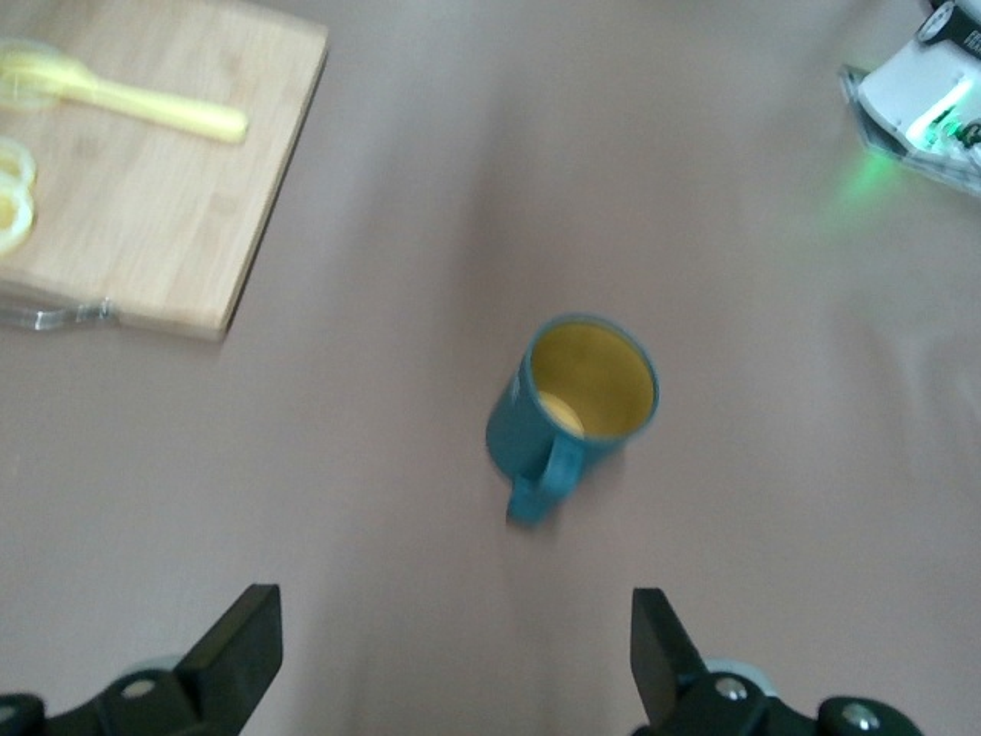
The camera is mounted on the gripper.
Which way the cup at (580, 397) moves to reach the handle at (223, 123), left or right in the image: left.
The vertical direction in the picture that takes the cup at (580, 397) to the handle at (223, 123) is up.
